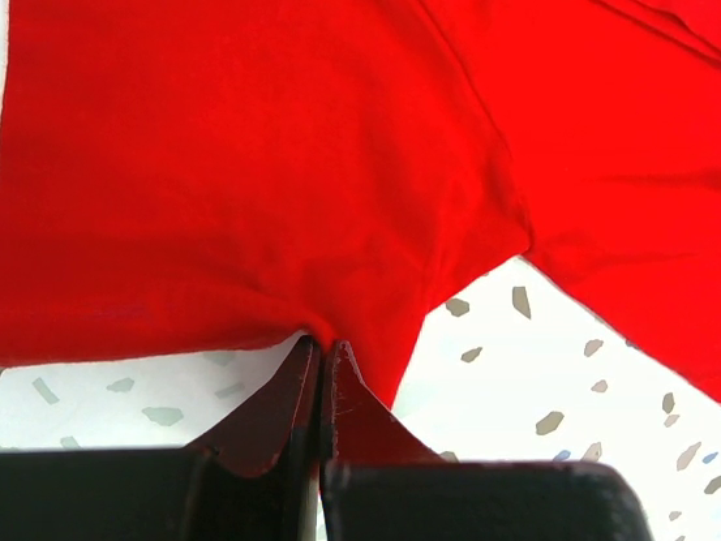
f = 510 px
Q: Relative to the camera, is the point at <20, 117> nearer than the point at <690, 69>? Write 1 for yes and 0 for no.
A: 1
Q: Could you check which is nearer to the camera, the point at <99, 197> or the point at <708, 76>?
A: the point at <99, 197>
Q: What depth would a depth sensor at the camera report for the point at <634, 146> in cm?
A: ~20.8 cm
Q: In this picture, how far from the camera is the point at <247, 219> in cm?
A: ~17.0 cm
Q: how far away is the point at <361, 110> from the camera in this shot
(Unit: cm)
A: ~17.0 cm
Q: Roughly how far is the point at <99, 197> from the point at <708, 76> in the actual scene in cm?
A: ~23.7 cm
